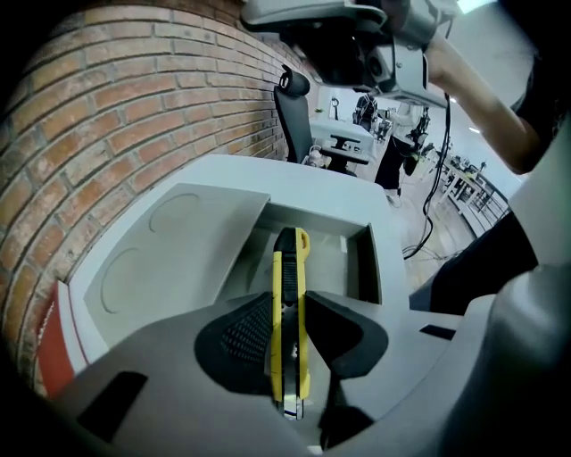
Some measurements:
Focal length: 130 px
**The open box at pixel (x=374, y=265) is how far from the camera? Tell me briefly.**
About 12.7 centimetres.

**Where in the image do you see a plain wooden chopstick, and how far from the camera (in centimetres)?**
I can't answer that: there isn't a plain wooden chopstick in the photo.

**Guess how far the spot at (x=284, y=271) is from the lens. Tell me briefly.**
Roughly 10.5 centimetres from the viewpoint.

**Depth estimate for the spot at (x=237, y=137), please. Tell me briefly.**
I'd say 53.9 centimetres.

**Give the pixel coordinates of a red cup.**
I can't answer that: there isn't a red cup in the photo.

